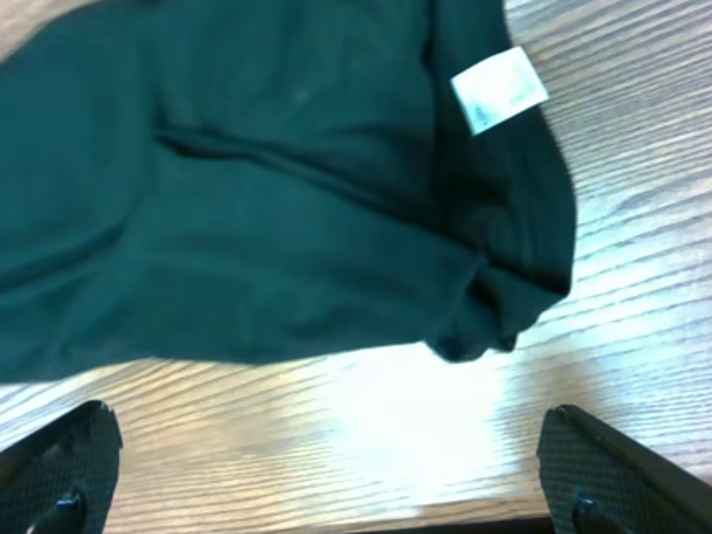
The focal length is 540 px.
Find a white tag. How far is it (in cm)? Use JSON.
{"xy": [500, 90], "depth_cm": 22.7}
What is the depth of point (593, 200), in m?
0.246
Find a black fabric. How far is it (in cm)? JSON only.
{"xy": [202, 189], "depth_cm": 25.1}
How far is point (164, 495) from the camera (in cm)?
42.0
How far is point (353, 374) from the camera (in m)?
0.323
